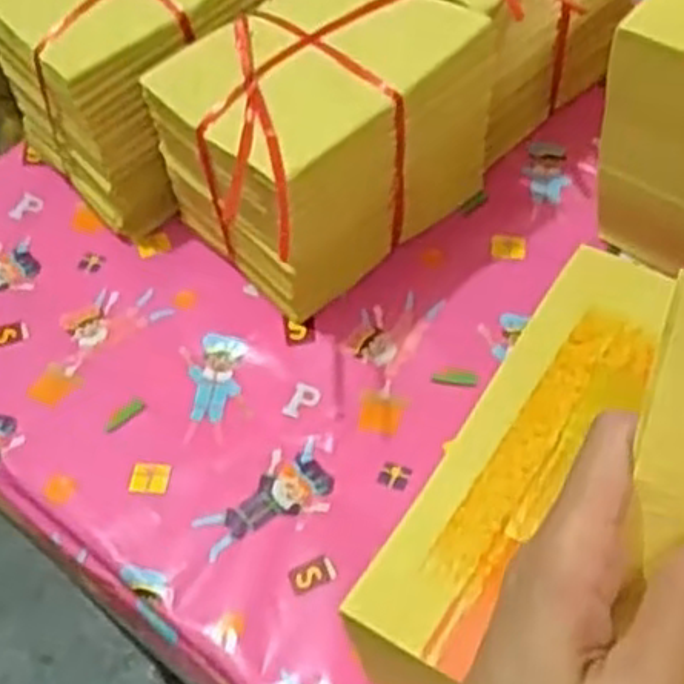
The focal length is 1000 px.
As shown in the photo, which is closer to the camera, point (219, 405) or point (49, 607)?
point (219, 405)

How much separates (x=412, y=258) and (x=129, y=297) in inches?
6.94

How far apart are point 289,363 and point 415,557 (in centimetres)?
18.7

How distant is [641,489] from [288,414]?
0.31 meters

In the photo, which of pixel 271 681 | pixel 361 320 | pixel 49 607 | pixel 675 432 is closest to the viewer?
pixel 675 432

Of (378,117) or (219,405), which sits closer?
(378,117)

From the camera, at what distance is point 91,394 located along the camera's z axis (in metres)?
0.58

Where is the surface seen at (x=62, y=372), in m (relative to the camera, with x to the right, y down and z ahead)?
(-0.164, 0.018, 0.592)

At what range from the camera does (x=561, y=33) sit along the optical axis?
0.64 metres

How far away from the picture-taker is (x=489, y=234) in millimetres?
628

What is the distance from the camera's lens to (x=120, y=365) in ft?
1.95

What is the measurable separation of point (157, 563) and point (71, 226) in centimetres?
24.8

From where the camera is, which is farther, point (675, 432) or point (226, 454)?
point (226, 454)

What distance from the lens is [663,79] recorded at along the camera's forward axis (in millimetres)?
500

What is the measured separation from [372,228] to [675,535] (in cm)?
33.7

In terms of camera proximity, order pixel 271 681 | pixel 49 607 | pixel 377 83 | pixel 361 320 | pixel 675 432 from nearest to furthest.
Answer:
pixel 675 432, pixel 271 681, pixel 377 83, pixel 361 320, pixel 49 607

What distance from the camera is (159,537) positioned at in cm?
52.6

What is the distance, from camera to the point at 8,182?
2.227 ft

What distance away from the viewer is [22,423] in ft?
1.88

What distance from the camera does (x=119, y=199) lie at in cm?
62.3

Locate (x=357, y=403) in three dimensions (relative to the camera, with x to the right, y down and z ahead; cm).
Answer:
(0.9, 3.5, 56.5)

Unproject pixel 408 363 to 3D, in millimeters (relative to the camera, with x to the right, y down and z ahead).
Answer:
(38, 12, 575)

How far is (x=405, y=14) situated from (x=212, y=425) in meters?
0.25
